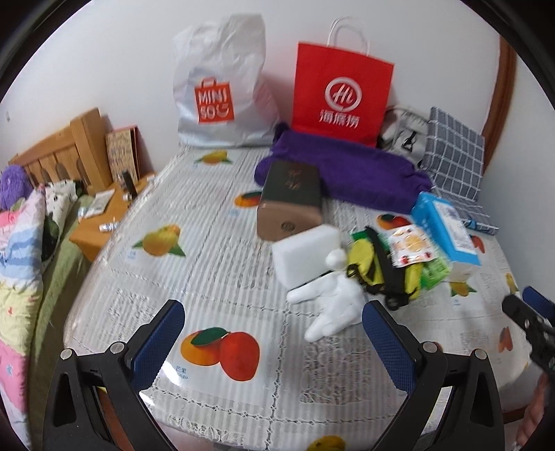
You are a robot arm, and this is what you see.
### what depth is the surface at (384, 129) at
approximately 45.8 centimeters

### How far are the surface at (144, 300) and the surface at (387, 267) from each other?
approximately 29.8 centimeters

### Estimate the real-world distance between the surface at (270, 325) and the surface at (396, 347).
approximately 16.5 centimeters

